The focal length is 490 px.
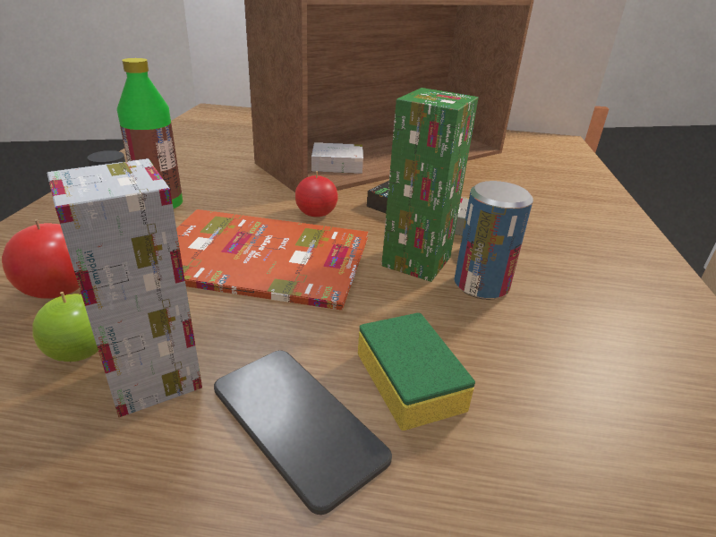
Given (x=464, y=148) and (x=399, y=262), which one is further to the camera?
(x=399, y=262)

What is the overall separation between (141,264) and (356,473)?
21.5 centimetres

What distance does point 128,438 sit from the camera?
384mm

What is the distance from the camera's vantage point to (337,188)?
0.81 metres

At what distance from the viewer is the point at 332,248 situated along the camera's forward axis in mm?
631

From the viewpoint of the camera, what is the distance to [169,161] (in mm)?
692

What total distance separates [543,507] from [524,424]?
0.244 ft

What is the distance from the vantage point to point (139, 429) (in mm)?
391

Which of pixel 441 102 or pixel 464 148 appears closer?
pixel 441 102

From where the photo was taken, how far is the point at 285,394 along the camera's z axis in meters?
0.42

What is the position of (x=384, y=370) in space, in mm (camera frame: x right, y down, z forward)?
(22, 86, 415)

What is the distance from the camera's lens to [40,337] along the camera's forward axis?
41.9 centimetres

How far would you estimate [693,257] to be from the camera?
2.10 meters

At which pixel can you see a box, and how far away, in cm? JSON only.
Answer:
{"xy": [337, 157], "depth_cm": 84.6}

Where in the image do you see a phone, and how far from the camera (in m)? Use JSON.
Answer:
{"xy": [303, 430], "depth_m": 0.388}

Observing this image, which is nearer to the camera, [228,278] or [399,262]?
[228,278]

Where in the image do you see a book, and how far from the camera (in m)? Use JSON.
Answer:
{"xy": [269, 258], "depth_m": 0.603}

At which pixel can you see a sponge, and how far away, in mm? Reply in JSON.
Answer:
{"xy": [414, 370], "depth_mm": 411}

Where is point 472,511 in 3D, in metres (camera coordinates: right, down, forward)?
(0.080, 0.171, 0.346)

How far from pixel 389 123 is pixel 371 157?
149 mm

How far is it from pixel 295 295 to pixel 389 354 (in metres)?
0.15
